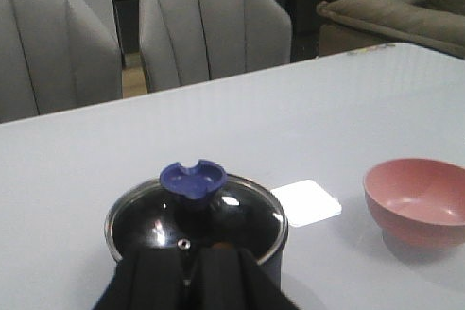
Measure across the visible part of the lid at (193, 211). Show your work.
True span ≈ 16.8 cm
Endpoints: (111, 209), (284, 214)
Apparent span = √((284 − 111)² + (214 − 209)²) = 173 px
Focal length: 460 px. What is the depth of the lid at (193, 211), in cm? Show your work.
Distance = focal length × true span ÷ apparent span = 460 × 16.8 ÷ 173 = 44.7 cm
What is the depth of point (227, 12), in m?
1.397
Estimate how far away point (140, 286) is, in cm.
9.5
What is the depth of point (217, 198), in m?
0.444
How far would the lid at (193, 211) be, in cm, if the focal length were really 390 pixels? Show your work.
Distance = focal length × true span ÷ apparent span = 390 × 16.8 ÷ 173 = 37.9 cm
